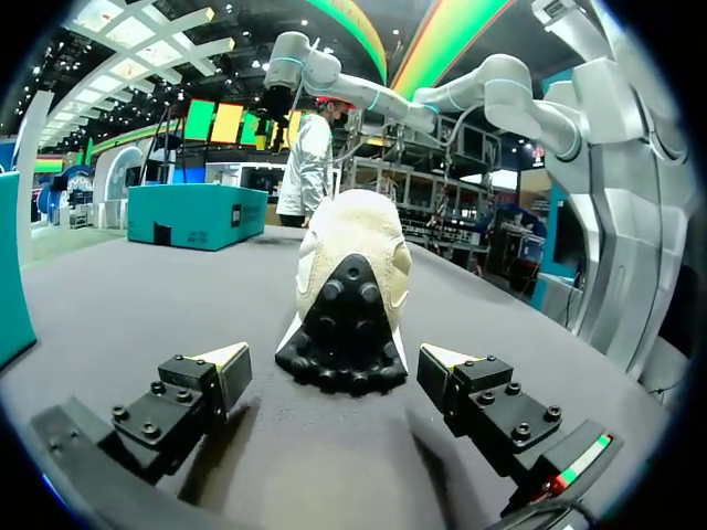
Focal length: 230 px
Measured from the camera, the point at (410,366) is 0.17 metres away.
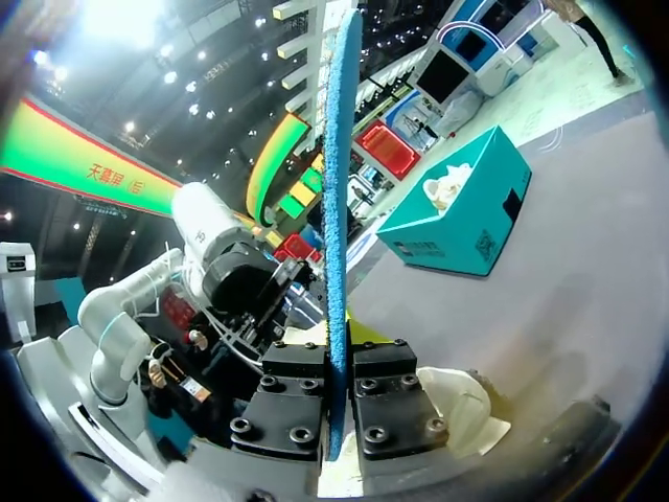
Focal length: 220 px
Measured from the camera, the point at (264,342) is 0.25 metres away.
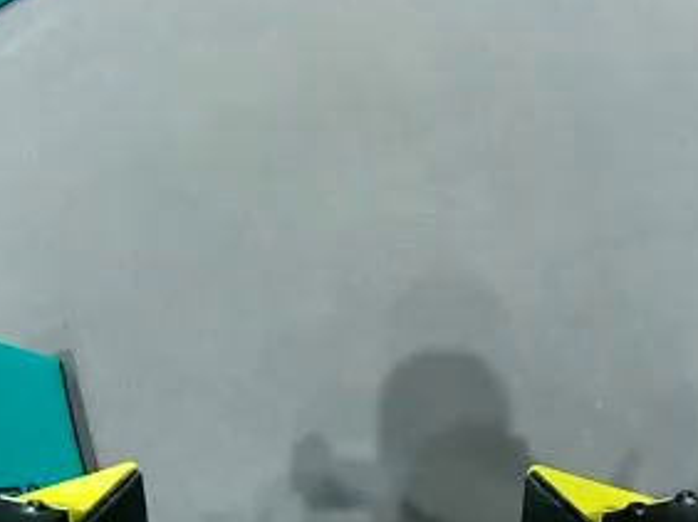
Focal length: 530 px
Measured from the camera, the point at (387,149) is 0.33 metres away.
